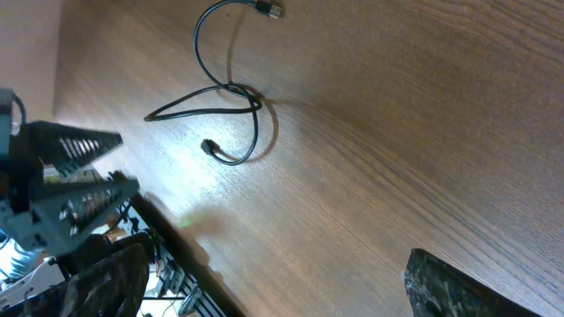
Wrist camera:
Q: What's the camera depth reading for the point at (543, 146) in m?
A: About 0.235 m from the camera.
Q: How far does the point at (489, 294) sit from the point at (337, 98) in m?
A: Roughly 0.284 m in a straight line.
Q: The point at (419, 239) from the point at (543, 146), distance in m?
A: Looks like 0.135 m.
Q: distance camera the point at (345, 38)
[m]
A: The camera is 0.316 m from the point at (345, 38).
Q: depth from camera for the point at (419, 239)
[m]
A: The camera is 0.298 m from the point at (419, 239).
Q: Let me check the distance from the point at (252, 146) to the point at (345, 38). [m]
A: It's about 0.185 m.
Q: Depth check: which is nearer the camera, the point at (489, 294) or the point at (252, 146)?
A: The point at (489, 294), I think.
